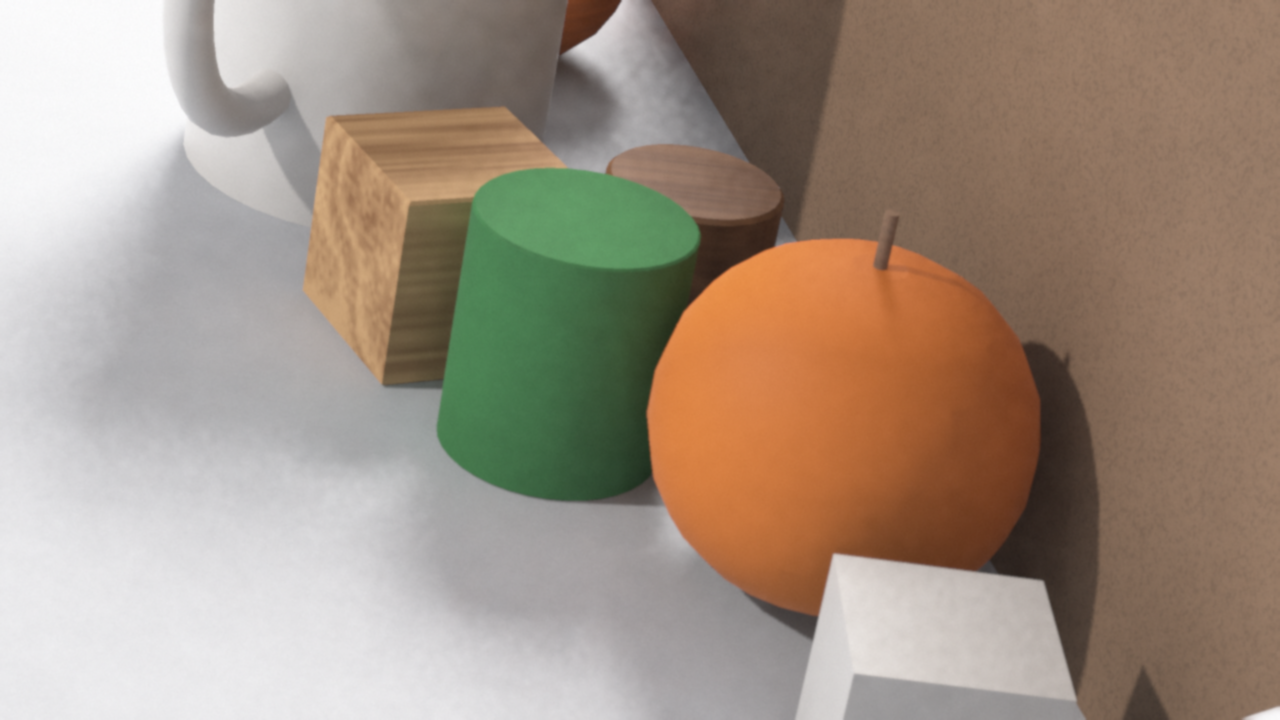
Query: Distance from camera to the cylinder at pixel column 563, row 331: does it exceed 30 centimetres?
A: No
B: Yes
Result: B
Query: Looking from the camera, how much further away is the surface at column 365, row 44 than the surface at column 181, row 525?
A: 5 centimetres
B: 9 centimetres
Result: B
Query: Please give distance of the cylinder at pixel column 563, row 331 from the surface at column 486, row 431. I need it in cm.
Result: 3 centimetres
